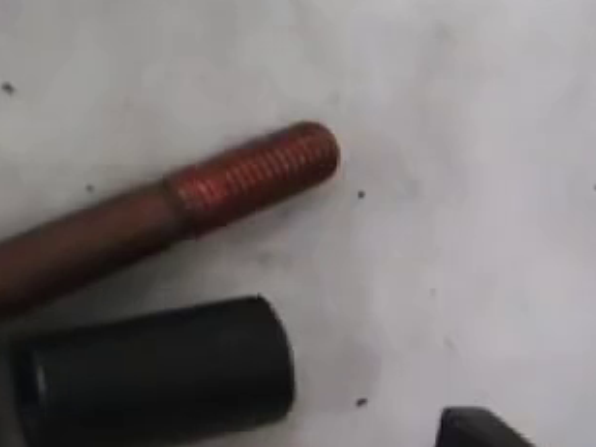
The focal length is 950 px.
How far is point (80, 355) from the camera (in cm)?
12.0
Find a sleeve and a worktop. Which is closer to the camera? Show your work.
Sleeve: at (151, 380), depth ≈ 12.1 cm
Worktop: at (544, 26), depth ≈ 16.6 cm
Compare the depths: 12.1 < 16.6
Closer: sleeve
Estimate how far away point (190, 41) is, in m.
0.143
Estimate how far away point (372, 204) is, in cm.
15.3
